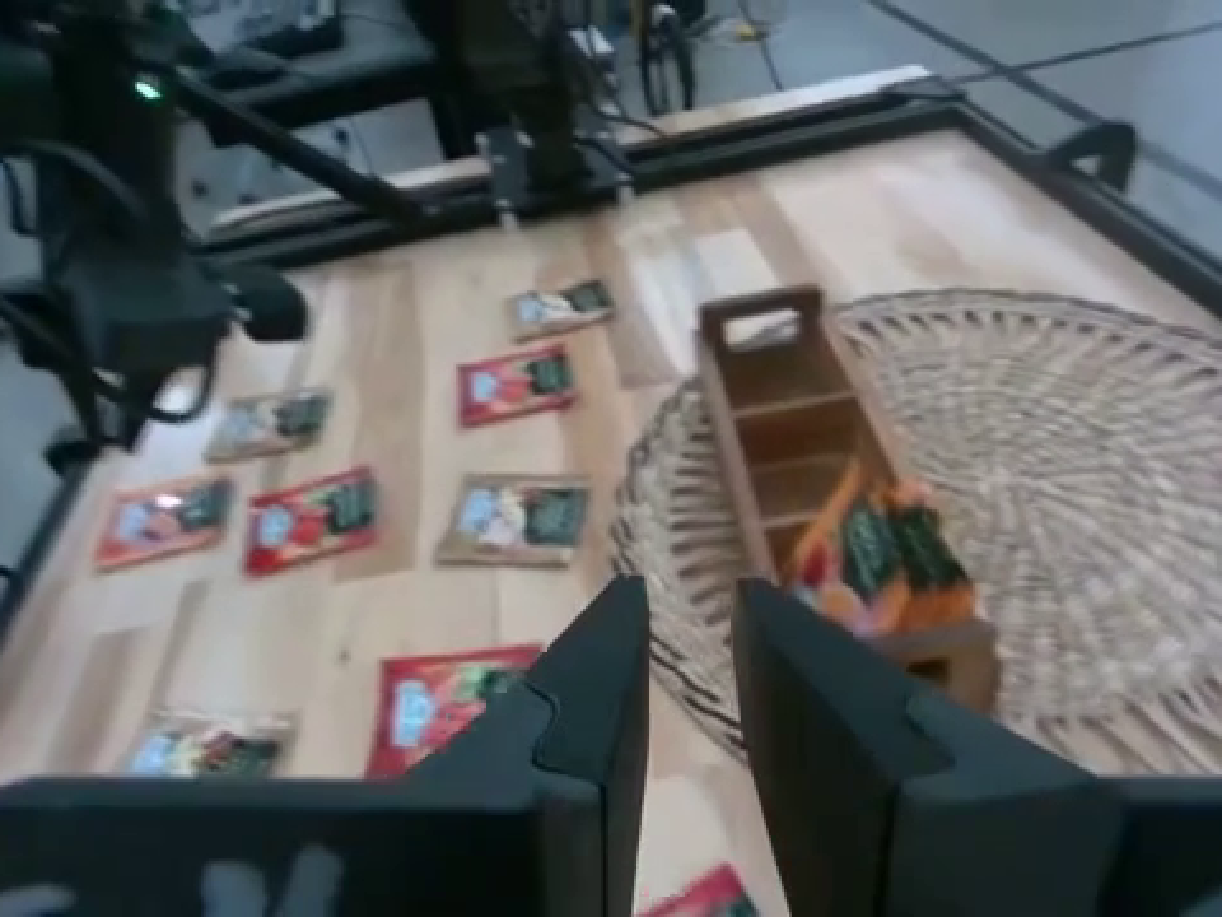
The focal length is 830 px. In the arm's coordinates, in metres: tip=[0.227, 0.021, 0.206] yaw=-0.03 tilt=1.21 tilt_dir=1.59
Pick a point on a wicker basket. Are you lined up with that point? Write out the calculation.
Wicker basket: pixel (1172, 510)
Where the gripper would land if lowered vertically: below the picture
Offset right in the picture ≈ 0.228 m
Offset up in the picture ≈ 0.205 m
Picture right, in the arm's axes = (cos(yaw), sin(yaw)) = (cos(-0.03), sin(-0.03)) = (1.000, -0.030)
Picture up, in the arm's axes = (-sin(yaw), cos(yaw)) = (0.030, 1.000)
Move = offset right × picture right + offset up × picture up = 0.228 × (1.000, -0.030) + 0.205 × (0.030, 1.000) = (0.234, 0.198) m
New position = tip + move = (0.227, 0.021) + (0.234, 0.198) = (0.461, 0.219) m
Length of the move = √(0.234² + 0.198²) = 0.307 m
Lined up (within 0.02 m)? 0.307 ≥ 0.02, so no
